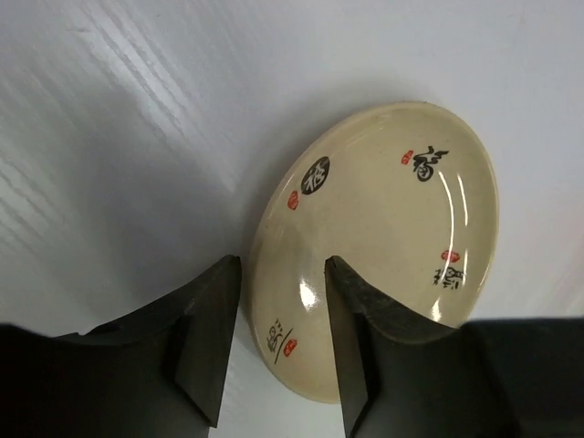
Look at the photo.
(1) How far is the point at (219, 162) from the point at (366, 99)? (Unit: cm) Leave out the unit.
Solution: 7.1
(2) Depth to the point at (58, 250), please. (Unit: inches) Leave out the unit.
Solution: 4.5
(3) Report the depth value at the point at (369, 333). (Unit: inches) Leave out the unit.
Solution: 2.8
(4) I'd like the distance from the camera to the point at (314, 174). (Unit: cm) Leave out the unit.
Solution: 14.6
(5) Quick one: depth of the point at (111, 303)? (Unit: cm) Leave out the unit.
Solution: 12.7
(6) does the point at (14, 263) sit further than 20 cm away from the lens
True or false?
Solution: False
